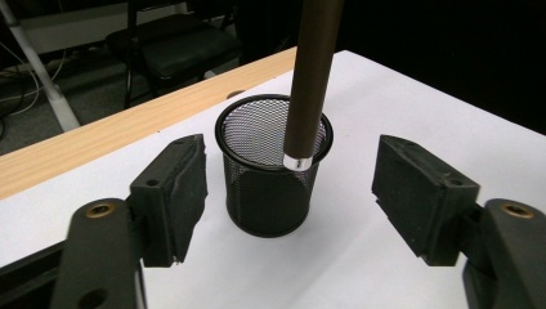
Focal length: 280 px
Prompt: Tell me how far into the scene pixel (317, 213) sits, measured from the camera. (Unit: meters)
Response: About 0.279 m

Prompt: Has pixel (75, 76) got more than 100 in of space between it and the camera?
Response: No

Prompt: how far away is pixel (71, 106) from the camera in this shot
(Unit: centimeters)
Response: About 139.5 cm

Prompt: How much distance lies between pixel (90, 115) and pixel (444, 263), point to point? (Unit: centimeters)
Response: About 160.4 cm

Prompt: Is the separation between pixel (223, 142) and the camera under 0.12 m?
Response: No

